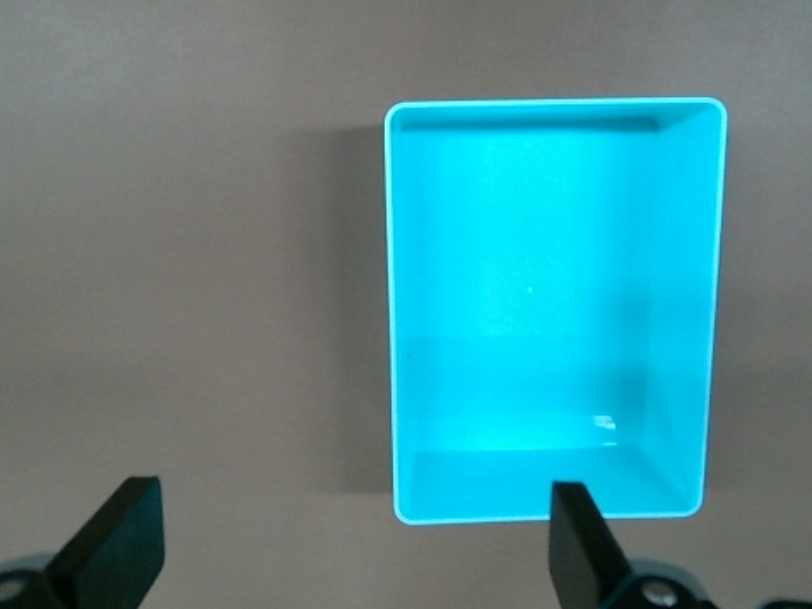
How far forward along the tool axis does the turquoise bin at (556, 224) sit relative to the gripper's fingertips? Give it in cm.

39.6 cm

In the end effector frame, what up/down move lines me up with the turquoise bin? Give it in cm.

3.9 cm up

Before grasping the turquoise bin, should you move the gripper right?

yes

